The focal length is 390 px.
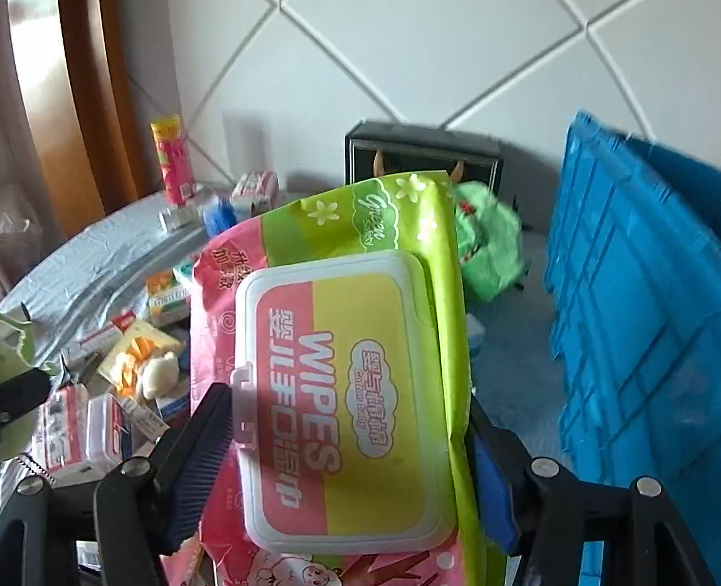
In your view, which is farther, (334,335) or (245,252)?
(245,252)

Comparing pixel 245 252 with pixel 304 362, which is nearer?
pixel 304 362

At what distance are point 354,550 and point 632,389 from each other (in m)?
0.223

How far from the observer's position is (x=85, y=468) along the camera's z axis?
28.9 centimetres

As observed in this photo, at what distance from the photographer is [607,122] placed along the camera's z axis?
23.02 inches

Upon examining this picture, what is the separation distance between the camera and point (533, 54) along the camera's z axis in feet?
1.834

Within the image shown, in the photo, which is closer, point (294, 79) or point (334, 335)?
point (334, 335)

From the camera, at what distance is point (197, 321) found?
0.133 m

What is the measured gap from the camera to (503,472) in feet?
0.236

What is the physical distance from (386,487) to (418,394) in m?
0.026

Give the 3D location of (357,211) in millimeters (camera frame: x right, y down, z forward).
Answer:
(-1, -27, 127)

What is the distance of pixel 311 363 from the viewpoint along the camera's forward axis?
104 millimetres

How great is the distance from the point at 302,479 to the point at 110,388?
47.4cm

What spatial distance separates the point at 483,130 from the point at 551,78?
18.1 cm

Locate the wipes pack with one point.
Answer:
(337, 399)

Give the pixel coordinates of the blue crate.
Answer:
[684,338]

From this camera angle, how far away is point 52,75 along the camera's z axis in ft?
2.144

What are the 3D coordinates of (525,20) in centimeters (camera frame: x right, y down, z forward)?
(30.7, -48.8, 52.2)

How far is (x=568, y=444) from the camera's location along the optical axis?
296 millimetres
